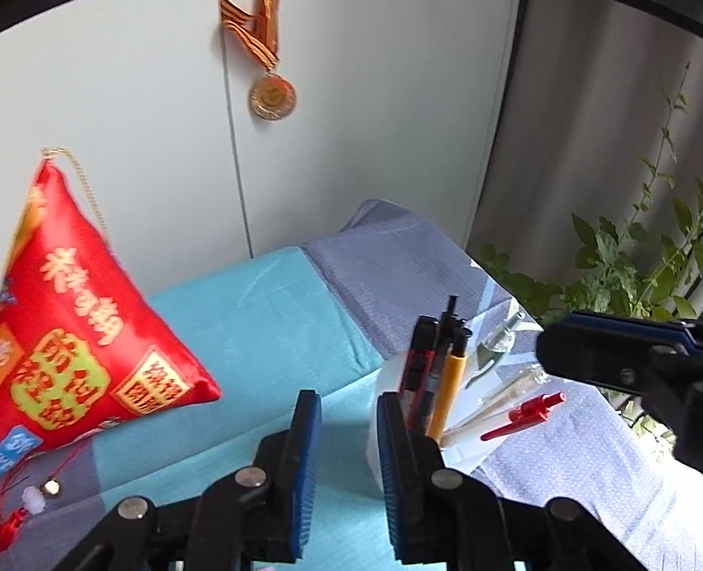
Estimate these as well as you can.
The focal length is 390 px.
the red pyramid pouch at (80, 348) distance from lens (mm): 190
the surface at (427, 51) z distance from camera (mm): 545
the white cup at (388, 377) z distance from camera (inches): 8
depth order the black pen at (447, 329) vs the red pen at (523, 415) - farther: black pen
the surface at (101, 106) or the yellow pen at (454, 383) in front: yellow pen at (454, 383)
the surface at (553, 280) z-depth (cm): 79
